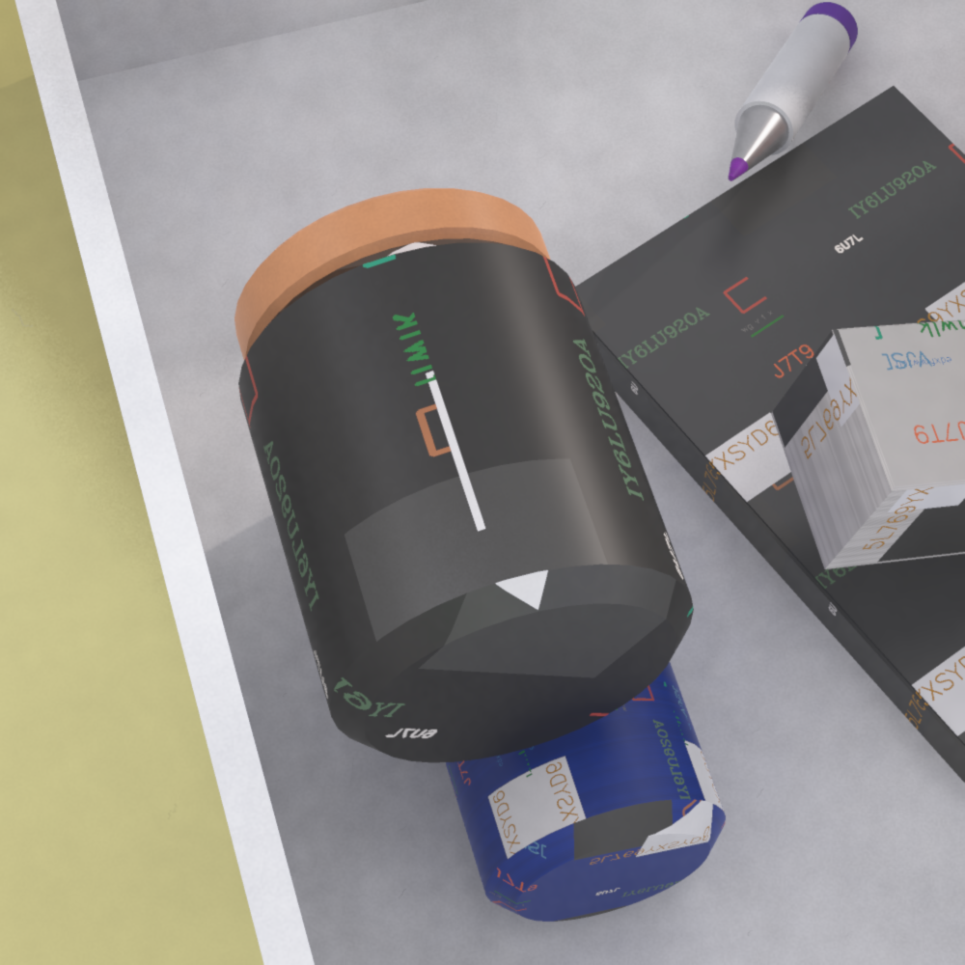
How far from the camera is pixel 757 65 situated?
75.3 cm

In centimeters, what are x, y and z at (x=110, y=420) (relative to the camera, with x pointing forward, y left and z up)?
(69.7, 10.5, 1.8)

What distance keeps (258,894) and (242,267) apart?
0.301 m

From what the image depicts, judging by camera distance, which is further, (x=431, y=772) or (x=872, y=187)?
(x=872, y=187)

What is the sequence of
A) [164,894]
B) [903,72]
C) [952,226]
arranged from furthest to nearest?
[903,72] > [952,226] > [164,894]

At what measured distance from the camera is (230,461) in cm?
68.7

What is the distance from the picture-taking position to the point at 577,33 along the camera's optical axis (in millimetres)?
759

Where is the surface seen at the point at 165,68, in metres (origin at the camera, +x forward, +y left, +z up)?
(0.753, 0.097, 0.127)

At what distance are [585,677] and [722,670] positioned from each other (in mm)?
115

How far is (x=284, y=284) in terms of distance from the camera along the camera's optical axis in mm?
562

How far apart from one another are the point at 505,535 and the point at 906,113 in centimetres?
27.0

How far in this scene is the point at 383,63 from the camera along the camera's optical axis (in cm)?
75.4

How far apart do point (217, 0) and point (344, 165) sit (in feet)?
0.205

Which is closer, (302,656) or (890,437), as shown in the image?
(890,437)

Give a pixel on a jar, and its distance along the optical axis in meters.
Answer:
(453,480), 0.521 meters

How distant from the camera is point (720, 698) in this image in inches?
25.69

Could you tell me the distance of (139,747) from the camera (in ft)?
2.130

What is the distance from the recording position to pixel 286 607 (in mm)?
665
